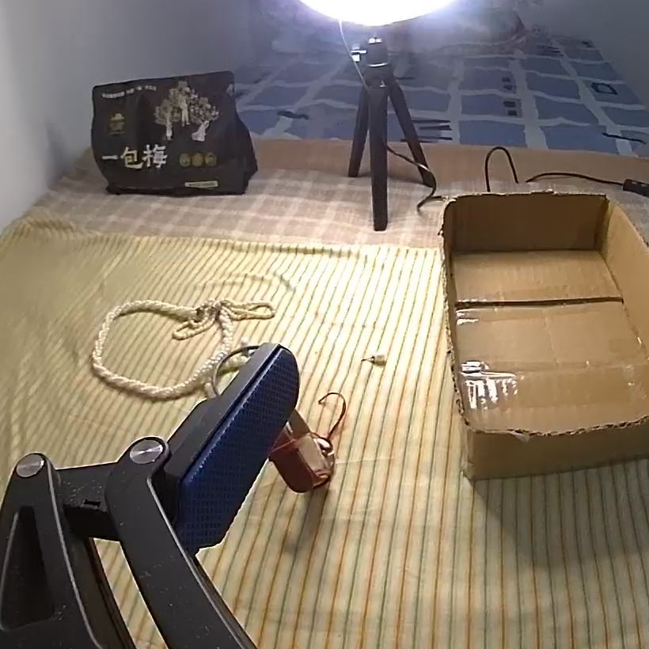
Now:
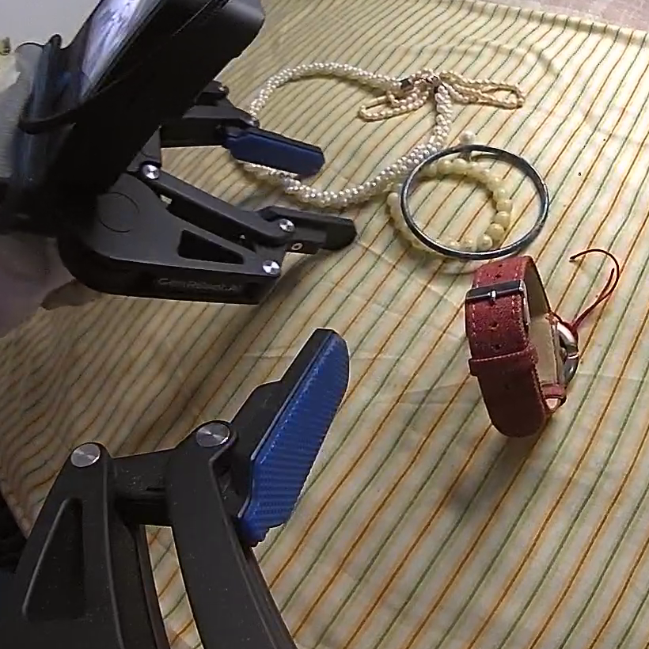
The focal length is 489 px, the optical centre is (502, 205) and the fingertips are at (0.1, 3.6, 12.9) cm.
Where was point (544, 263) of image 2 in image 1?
[303, 407]
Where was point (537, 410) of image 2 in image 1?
[317, 487]
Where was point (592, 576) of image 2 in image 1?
[381, 572]
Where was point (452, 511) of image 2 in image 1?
[288, 555]
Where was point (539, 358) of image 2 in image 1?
[309, 458]
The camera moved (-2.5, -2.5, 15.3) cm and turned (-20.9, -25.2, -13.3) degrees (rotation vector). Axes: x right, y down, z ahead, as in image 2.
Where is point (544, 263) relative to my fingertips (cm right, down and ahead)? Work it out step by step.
Match in image 1: (303, 407)
Lens distortion: too large to triangulate
Depth ≈ 21.7 cm
Right of the camera = (x - centre x) × depth / focal length = (544 - 502) × 21.7 / 489 = 1.9 cm
Down from the camera = (y - centre y) × depth / focal length = (263 - 205) × 21.7 / 489 = 2.6 cm
From the fingertips = (right, down, depth) - fingertips = (1.9, 2.6, 21.7) - (0.1, 3.6, 12.9) = (1.8, -1.0, 8.8) cm
Between the fingers? no
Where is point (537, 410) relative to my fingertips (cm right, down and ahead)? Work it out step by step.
Match in image 1: (317, 487)
Lens distortion: too large to triangulate
Depth ≈ 14.7 cm
Right of the camera ≈ 1.1 cm
Down from the camera ≈ 6.6 cm
From the fingertips = (right, down, depth) - fingertips = (1.1, 6.6, 14.7) - (0.1, 3.6, 12.9) = (1.0, 3.0, 1.8) cm
Between the fingers? no
